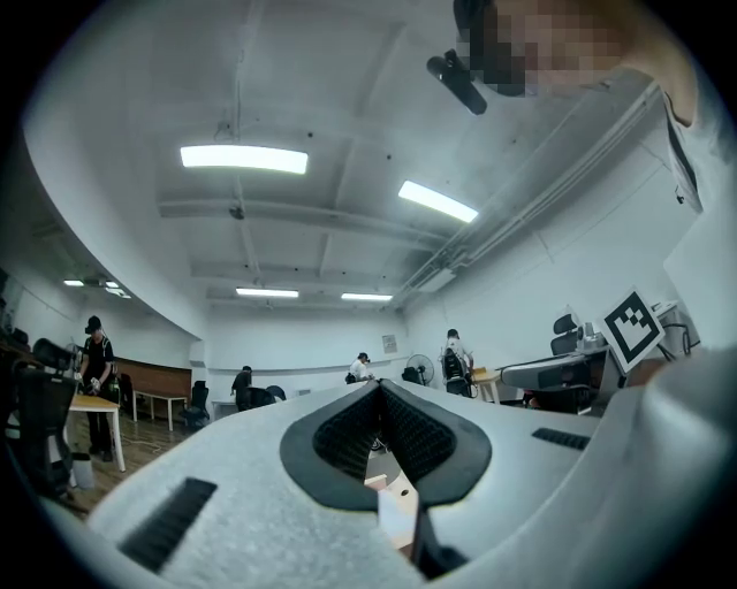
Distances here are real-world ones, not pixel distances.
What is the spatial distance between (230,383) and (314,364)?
2147 mm

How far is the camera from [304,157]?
1194 mm

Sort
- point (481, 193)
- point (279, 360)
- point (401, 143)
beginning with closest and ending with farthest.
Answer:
point (401, 143)
point (481, 193)
point (279, 360)

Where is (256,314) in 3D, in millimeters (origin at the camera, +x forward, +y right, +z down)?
(4049, -3060, 513)

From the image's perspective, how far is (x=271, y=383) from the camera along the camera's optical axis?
3547 millimetres

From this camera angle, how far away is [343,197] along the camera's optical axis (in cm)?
245.5

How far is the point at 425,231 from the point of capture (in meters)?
3.111

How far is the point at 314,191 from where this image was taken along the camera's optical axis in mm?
2281

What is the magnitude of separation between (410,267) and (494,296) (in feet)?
6.592

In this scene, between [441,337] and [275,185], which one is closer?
[275,185]

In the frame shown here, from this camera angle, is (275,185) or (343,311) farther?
(343,311)

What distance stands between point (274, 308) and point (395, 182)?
410.7 centimetres

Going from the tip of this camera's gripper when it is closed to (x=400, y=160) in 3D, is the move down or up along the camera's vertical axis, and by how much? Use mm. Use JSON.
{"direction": "up", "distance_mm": 1920}

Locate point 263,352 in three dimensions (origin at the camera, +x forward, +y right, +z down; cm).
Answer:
(376.1, -270.8, 141.9)

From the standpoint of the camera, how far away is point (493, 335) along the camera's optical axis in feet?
9.574

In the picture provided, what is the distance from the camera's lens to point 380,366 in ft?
15.360

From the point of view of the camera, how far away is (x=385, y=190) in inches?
96.43

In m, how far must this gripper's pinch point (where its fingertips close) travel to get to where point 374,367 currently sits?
4.908

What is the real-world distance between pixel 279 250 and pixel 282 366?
9.032 feet

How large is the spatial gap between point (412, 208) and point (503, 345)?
298.3 centimetres

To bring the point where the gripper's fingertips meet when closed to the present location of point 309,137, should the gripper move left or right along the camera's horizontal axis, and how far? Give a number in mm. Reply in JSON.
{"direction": "left", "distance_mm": 779}

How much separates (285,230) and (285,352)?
2923 mm

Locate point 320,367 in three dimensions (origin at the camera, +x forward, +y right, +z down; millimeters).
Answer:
(4124, -1330, 1839)

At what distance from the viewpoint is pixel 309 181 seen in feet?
6.944

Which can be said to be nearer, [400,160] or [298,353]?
[400,160]

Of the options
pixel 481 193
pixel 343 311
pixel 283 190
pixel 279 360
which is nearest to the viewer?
pixel 283 190

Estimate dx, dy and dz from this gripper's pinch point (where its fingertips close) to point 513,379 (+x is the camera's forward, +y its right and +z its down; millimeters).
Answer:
(64, 169, 54)
